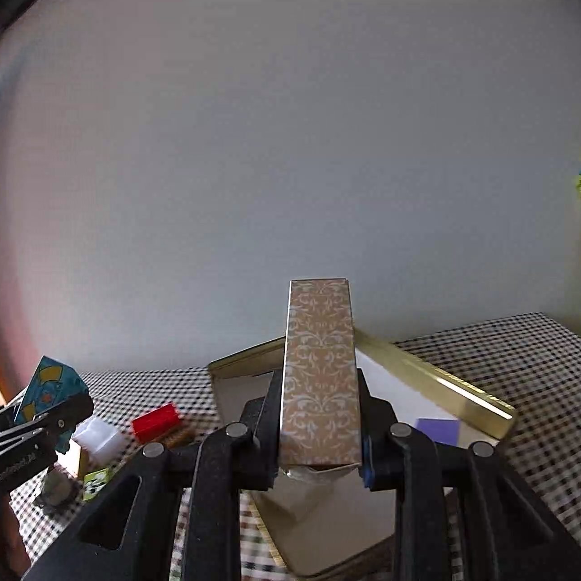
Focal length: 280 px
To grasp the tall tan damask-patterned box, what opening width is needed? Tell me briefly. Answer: The tall tan damask-patterned box: about 26 millimetres.
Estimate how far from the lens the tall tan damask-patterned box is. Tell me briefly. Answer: Estimated at 91 millimetres.
